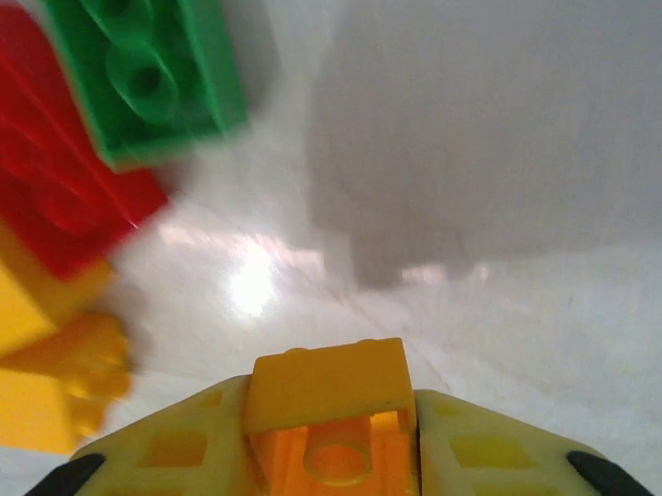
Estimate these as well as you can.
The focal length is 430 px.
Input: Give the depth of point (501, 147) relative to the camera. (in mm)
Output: 111 mm.
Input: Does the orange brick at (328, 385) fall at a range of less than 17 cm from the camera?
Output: Yes.
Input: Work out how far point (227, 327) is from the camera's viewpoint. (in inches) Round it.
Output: 6 in.
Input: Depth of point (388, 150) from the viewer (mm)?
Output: 115 mm.
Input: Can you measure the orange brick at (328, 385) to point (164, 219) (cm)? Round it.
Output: 8 cm.
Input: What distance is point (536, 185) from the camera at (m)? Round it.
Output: 0.11 m.
